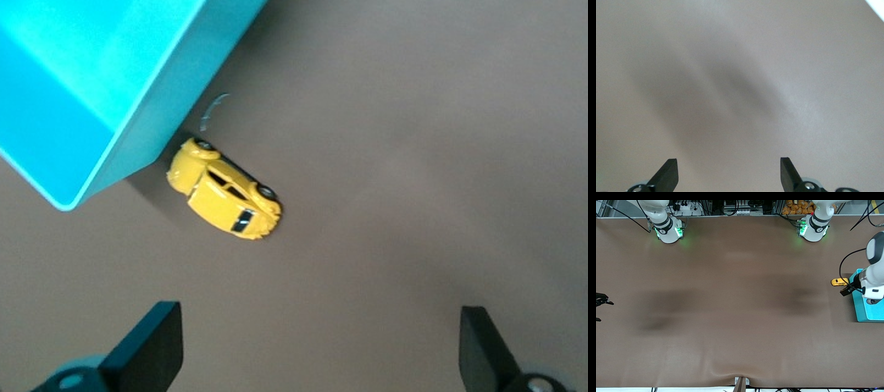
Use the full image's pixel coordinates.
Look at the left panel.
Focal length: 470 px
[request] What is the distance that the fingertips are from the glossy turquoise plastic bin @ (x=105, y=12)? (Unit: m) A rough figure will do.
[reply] 0.37 m
